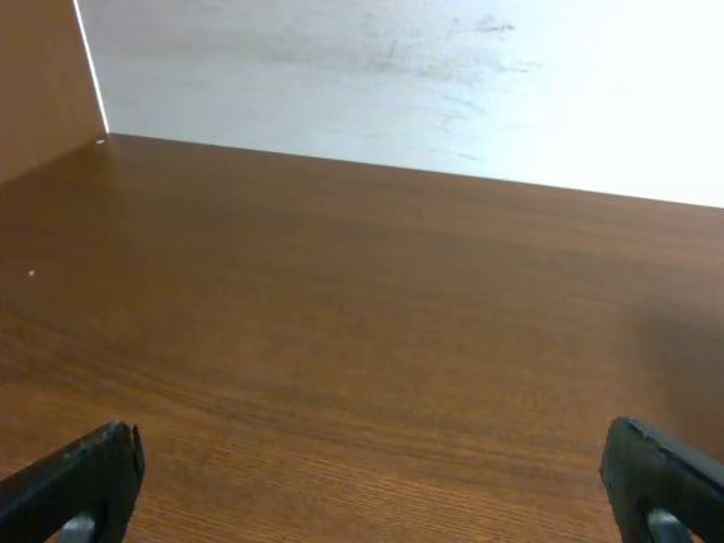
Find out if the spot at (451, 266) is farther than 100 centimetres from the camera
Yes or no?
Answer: No
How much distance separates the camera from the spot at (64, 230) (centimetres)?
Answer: 48.9 centimetres
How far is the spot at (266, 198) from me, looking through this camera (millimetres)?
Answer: 552 millimetres
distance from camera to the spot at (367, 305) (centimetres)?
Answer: 39.7 centimetres
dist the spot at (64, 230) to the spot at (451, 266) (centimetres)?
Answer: 38.0 centimetres
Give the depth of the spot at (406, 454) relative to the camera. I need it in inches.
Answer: 11.1 inches
